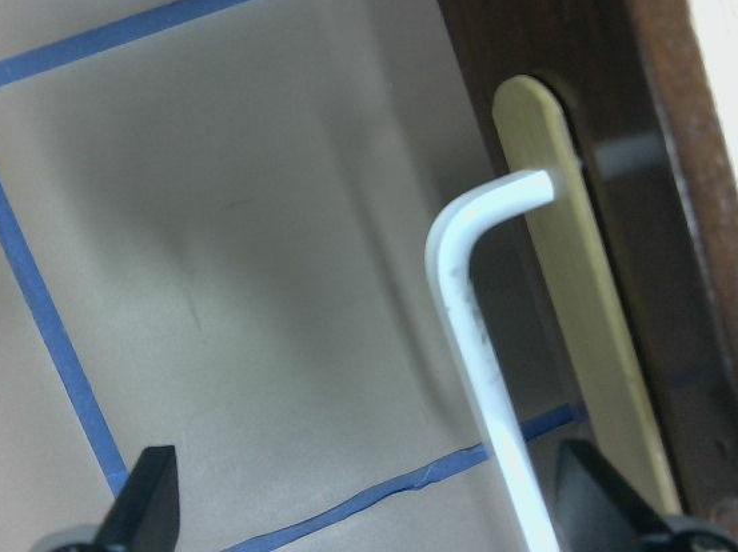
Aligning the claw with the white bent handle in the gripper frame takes 3.1 cm right and 6.8 cm up.
